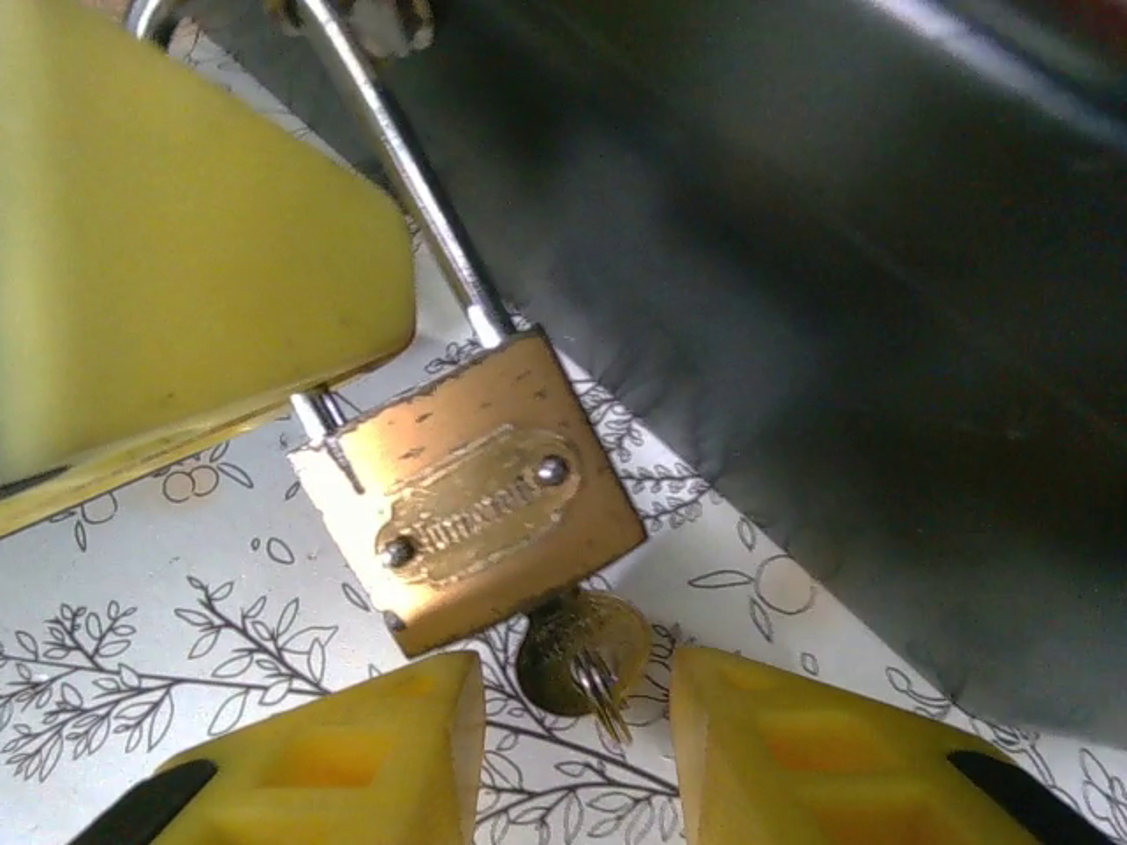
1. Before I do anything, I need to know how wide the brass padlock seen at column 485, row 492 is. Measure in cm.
2.8 centimetres
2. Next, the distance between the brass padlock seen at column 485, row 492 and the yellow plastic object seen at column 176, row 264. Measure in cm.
3.3 centimetres
